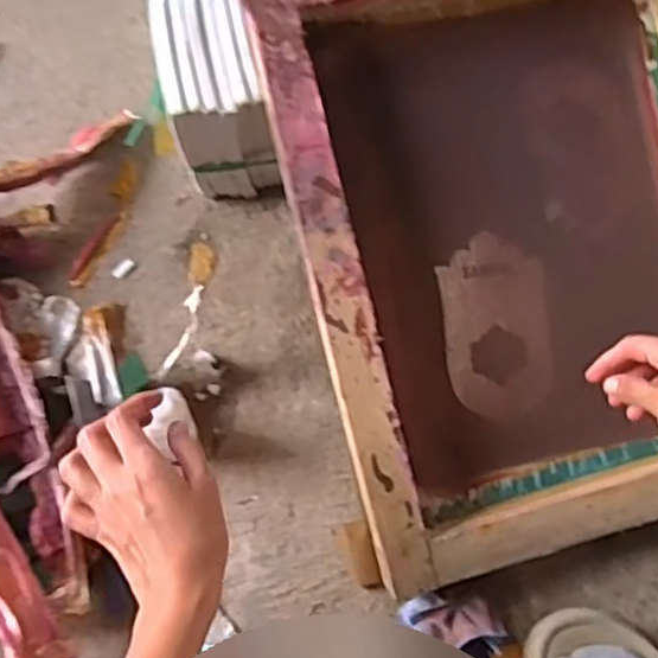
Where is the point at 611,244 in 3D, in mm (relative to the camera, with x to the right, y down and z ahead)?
(244, -73, 658)

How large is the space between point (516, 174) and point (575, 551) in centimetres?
30.8

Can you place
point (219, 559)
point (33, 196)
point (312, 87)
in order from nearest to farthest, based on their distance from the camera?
point (219, 559)
point (312, 87)
point (33, 196)

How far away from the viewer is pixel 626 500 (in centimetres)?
59.0

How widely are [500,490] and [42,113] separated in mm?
557

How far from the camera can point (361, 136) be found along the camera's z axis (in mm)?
615

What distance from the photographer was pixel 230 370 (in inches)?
26.28

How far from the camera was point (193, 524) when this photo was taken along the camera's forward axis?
0.448m

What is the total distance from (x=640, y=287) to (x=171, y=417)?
15.84 inches

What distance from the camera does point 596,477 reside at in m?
0.619

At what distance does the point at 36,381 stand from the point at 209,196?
0.737ft

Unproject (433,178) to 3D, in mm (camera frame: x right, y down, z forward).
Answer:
(87, -125, 632)

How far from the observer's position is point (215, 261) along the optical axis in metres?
0.704

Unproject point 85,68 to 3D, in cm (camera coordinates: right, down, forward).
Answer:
(-24.6, -26.5, 77.6)

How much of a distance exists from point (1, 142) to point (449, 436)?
503 mm

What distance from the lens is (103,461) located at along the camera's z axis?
0.470m

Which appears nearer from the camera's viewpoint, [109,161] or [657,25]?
[657,25]

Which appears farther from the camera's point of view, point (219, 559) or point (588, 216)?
point (588, 216)

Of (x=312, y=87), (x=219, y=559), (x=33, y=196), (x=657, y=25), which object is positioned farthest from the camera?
(x=33, y=196)

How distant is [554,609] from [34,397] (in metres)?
0.437

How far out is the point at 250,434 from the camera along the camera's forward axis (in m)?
0.648

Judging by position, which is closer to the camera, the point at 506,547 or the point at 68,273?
the point at 506,547

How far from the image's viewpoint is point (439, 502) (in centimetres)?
60.9
